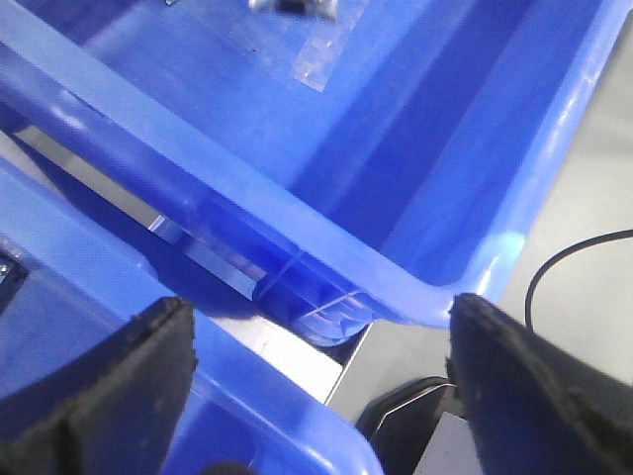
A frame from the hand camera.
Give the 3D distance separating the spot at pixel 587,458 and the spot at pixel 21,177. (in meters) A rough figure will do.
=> 0.19 meters
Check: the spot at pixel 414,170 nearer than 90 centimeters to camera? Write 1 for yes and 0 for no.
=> 1
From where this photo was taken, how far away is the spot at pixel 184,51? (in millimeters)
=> 387 millimeters
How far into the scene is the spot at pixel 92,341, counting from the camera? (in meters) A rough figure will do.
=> 0.31 meters
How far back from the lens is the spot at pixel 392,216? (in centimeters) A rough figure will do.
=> 38 centimeters
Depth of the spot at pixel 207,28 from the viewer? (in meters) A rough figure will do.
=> 0.40 meters
